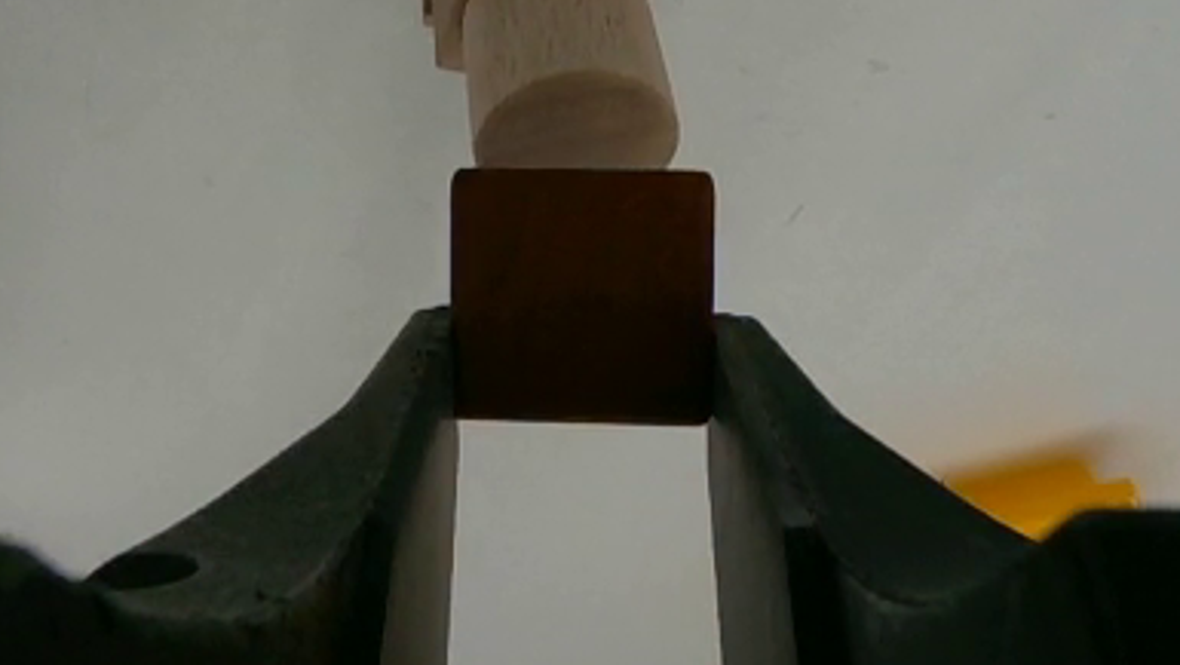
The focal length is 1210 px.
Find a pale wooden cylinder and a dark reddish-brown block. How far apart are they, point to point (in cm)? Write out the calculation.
Pale wooden cylinder: pixel (565, 62), depth: about 16.3 cm
Dark reddish-brown block: pixel (577, 265), depth: about 13.5 cm
Difference in the image plane: about 2.5 cm
Depth difference = 16.3 - 13.5 = 2.8 cm
Total distance = sqrt(difference in the image plane^2 + depth difference^2) = sqrt(2.5^2 + 2.8^2) = 3.8 cm
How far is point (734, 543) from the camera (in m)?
0.109
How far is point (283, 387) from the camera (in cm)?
40.8
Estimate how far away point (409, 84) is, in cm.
31.7
